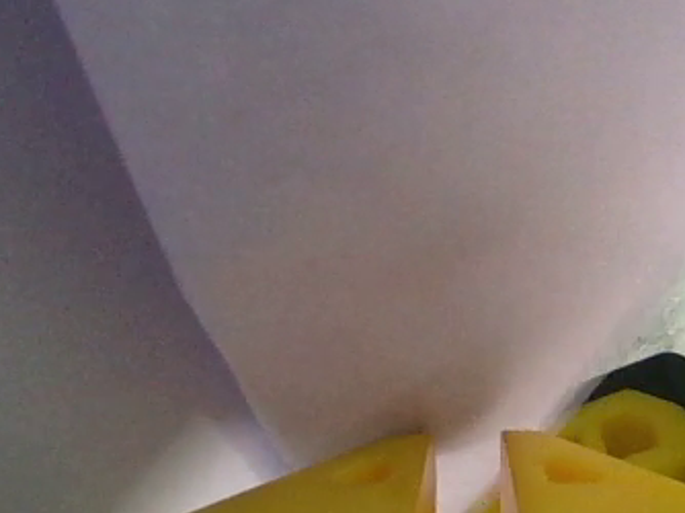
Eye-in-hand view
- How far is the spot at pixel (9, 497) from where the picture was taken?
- 8.1 cm
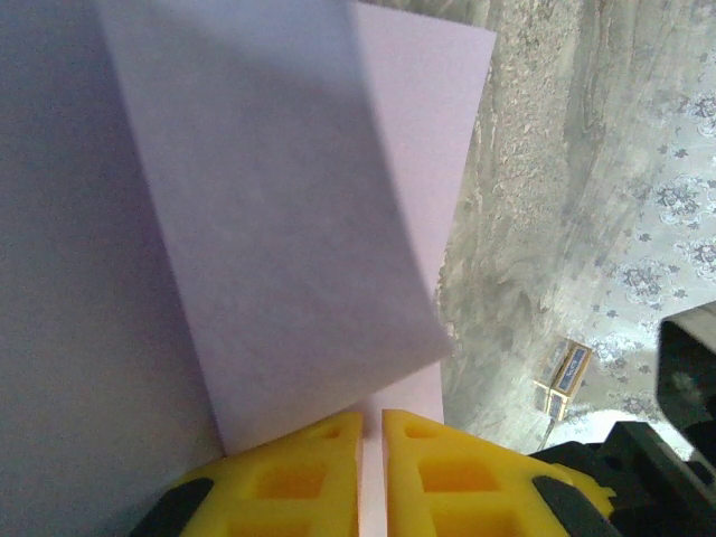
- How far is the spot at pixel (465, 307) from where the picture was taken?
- 13.8 cm
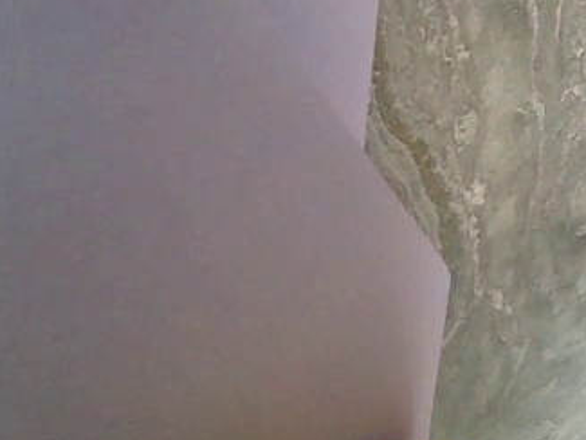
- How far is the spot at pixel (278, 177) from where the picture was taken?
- 7.6 cm
